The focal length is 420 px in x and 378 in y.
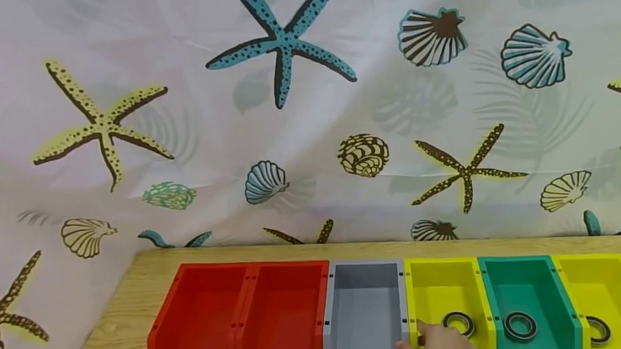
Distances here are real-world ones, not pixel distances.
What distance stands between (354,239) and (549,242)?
1.254ft

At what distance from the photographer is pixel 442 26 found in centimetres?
49.5

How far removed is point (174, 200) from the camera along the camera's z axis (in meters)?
0.773

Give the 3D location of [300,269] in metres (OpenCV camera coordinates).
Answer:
(-0.013, 0.171, 0.700)

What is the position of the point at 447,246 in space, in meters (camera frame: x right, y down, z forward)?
(0.265, 0.155, 0.788)

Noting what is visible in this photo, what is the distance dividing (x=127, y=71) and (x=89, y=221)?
0.886 ft

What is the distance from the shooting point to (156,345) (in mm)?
639

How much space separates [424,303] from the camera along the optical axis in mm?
696

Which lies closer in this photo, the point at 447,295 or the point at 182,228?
the point at 447,295

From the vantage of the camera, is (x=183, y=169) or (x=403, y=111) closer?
(x=403, y=111)

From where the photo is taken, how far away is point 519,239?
787 millimetres

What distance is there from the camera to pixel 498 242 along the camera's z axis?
782 millimetres

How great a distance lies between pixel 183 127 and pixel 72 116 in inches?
5.37

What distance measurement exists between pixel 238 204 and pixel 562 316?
58.8 cm

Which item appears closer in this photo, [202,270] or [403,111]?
[403,111]

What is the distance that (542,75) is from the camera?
53.7 centimetres

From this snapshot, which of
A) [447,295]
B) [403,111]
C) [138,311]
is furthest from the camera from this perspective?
[138,311]

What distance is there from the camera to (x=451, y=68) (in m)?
0.548

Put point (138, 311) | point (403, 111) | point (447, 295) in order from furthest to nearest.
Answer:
point (138, 311) > point (447, 295) > point (403, 111)

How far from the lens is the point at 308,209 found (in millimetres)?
776

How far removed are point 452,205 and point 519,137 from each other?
184 millimetres

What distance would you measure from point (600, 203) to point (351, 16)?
1.964 ft

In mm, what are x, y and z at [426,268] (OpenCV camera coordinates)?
(202, 180, 710)
